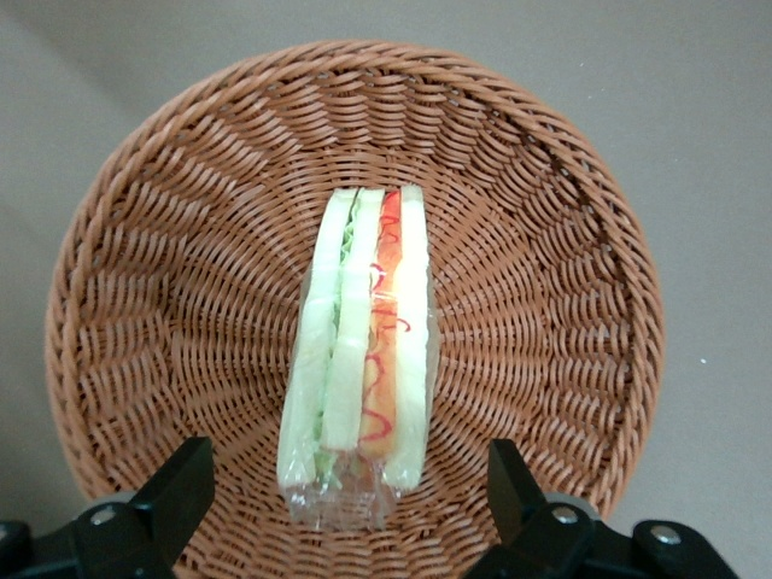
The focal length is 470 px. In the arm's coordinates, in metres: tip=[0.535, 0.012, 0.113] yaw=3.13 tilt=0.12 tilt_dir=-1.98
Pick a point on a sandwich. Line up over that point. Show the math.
Sandwich: at (363, 350)
Spot straight below the gripper: (354, 445)
Error right in the image ≈ 0.004 m
Error up in the image ≈ 0.031 m
Image right, in the arm's axes = (cos(yaw), sin(yaw)) = (cos(3.13), sin(3.13)) = (-1.000, 0.012)
Image up, in the arm's axes = (-sin(yaw), cos(yaw)) = (-0.012, -1.000)
Move = error right × image right + error up × image up = 0.004 × (-1.000, 0.012) + 0.031 × (-0.012, -1.000) = (-0.004, -0.031) m
Goal = tip + move = (0.535, 0.012) + (-0.004, -0.031) = (0.531, -0.019) m
Length of the move = √((-0.004)² + (-0.031)²) = 0.031 m
Lined up already (within 0.02 m)? 0.031 ≥ 0.02, so no
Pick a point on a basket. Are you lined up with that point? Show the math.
Basket: at (158, 278)
Spot straight below the gripper: (354, 445)
Error right in the image ≈ -0.106 m
Error up in the image ≈ 0.058 m
Image right, in the arm's axes = (cos(yaw), sin(yaw)) = (cos(3.13), sin(3.13)) = (-1.000, 0.012)
Image up, in the arm's axes = (-sin(yaw), cos(yaw)) = (-0.012, -1.000)
Move = error right × image right + error up × image up = -0.106 × (-1.000, 0.012) + 0.058 × (-0.012, -1.000) = (0.105, -0.059) m
Goal = tip + move = (0.535, 0.012) + (0.105, -0.059) = (0.640, -0.047) m
Length of the move = √(0.105² + (-0.059)²) = 0.120 m
Lined up (within 0.02 m)? 0.120 ≥ 0.02, so no
